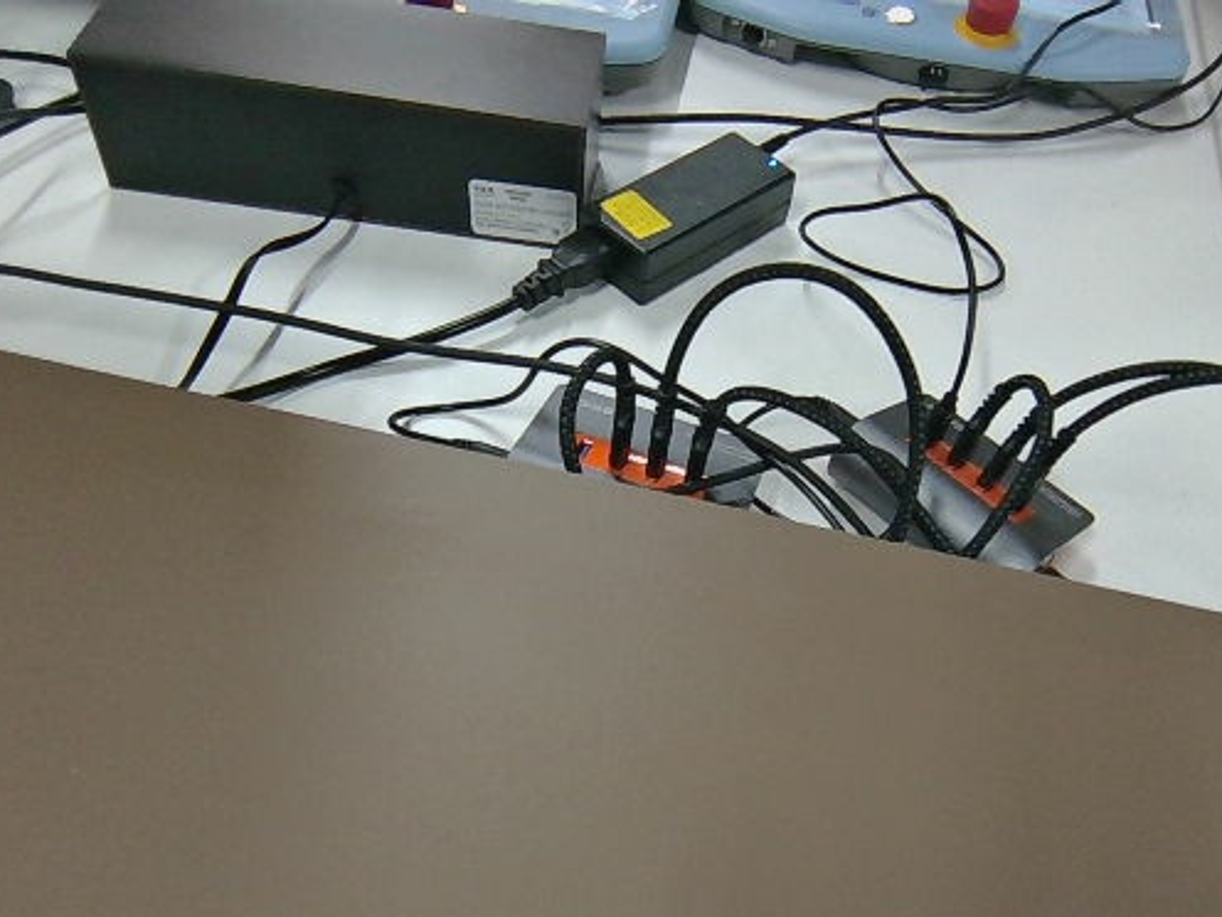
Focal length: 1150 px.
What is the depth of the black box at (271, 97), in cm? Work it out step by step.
Actual size ≈ 21.6 cm
Endpoints: (74, 71), (592, 140)
Apparent size = √((592 - 74)² + (140 - 71)²) = 523 px
Distance from the camera = focal length × actual size / apparent size = 1150 × 21.6 / 523 = 47.5 cm
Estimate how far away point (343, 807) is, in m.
0.299
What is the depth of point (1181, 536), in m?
0.486
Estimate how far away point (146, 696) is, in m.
0.311
